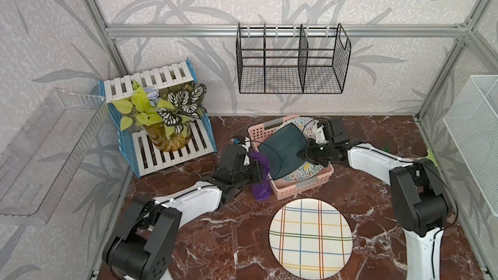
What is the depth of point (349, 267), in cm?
84.5
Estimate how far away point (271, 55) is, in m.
1.060
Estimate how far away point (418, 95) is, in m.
1.201
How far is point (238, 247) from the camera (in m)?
0.880
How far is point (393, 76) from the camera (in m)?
1.132
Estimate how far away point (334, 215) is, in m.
0.942
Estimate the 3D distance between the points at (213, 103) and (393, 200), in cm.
84.9
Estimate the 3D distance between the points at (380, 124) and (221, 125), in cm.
65.7
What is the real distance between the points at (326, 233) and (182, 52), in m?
0.787
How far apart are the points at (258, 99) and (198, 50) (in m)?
0.310
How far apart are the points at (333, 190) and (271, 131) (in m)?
0.322
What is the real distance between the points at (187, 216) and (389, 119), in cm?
97.2
